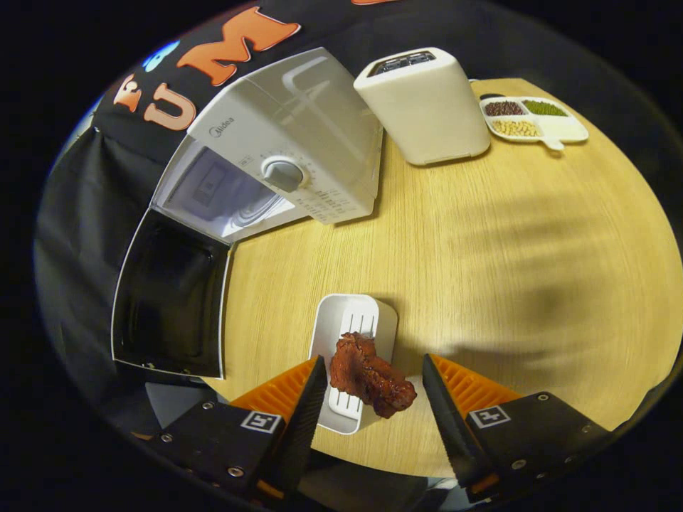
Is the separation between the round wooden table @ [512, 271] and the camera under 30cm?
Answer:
yes
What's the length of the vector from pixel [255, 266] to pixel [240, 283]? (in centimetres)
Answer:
6.0cm
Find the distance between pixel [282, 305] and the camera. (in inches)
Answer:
13.2in
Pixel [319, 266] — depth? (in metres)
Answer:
0.317m
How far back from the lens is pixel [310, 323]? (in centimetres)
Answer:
29.0cm
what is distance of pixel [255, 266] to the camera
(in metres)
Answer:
0.418m
